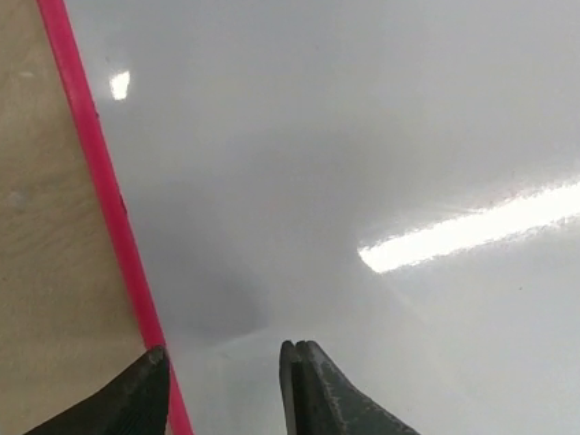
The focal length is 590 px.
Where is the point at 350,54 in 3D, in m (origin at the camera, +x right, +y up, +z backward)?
(0.015, 0.041, -0.151)

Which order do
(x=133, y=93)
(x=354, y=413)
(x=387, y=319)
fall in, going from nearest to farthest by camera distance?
(x=354, y=413) < (x=133, y=93) < (x=387, y=319)

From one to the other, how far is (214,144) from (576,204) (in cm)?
10.5

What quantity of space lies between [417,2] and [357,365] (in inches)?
4.03

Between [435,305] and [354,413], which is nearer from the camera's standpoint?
[354,413]

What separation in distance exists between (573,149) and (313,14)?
82 millimetres

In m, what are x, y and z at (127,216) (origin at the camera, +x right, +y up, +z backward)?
(-0.043, 0.000, -0.153)

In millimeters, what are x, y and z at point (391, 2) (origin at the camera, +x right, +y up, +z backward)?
(25, 53, -149)

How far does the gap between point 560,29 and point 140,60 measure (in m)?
0.108

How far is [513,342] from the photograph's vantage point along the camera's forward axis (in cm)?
18.3

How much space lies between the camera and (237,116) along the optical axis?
151 millimetres

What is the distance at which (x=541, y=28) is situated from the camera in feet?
0.514

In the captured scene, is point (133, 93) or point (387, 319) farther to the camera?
point (387, 319)

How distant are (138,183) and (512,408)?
13.8 centimetres

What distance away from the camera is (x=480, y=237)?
17.1 centimetres

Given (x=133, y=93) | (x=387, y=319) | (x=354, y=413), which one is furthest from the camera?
(x=387, y=319)

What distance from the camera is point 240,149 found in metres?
0.153

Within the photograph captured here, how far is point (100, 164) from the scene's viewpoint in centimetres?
14.9

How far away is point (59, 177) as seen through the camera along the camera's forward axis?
0.148m

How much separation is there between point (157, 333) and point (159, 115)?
60 millimetres

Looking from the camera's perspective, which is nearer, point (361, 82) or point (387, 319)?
point (361, 82)

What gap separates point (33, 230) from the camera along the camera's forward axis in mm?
150

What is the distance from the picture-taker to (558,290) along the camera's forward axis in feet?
0.590
